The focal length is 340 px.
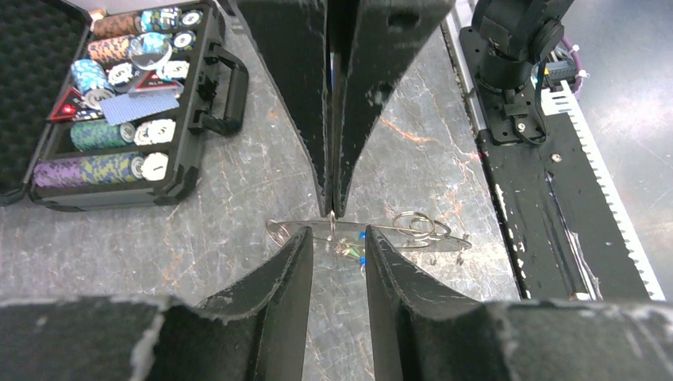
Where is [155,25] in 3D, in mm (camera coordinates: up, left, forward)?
(254, 284, 519)

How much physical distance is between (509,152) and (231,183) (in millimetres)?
359

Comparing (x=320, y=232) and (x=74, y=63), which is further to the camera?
(x=74, y=63)

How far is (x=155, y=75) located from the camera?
1.569ft

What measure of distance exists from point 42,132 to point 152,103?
0.549 ft

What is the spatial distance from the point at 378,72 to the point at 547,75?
0.46m

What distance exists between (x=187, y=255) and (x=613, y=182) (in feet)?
1.69

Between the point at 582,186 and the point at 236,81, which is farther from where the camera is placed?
the point at 236,81

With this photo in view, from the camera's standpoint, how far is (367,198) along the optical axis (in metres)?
0.42

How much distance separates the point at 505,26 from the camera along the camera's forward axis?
0.35 metres

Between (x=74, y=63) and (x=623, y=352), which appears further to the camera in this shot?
(x=74, y=63)

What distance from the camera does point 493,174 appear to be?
41.5cm

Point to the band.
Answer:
[349, 248]

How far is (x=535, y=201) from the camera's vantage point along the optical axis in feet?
1.29

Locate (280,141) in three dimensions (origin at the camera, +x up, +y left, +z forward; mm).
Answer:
(69, 85, 477)

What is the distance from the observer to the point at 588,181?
394mm

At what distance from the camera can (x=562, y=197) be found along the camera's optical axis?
391 mm

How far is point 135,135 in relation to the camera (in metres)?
0.46
